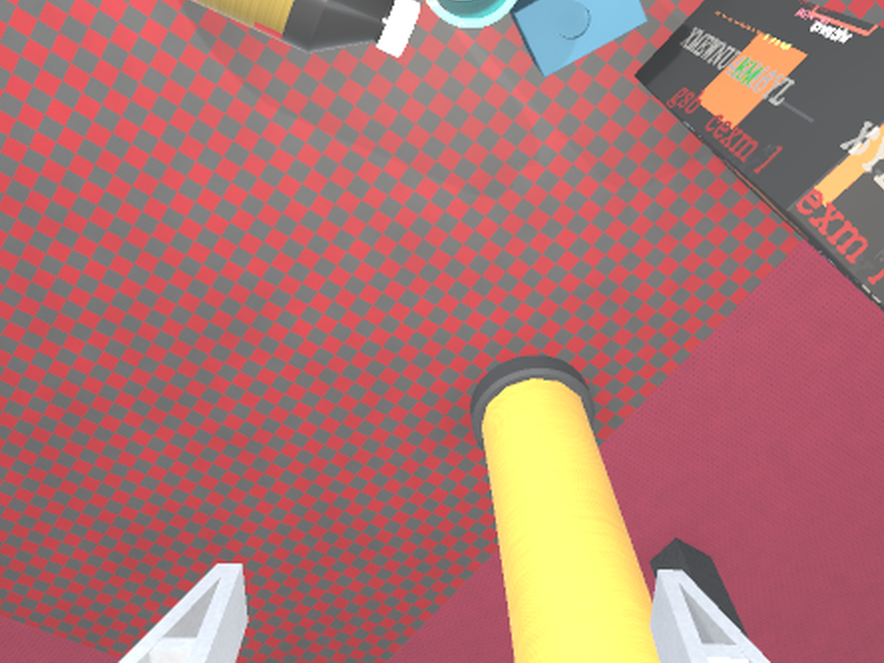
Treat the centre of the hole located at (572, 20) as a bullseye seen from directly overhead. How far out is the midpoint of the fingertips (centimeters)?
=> 9.5
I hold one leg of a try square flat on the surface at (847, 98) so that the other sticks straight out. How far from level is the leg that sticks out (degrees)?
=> 0
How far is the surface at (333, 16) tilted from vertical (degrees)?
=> 55
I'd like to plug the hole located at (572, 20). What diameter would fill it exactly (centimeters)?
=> 1.9
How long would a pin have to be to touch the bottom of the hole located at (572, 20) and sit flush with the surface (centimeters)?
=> 0.3
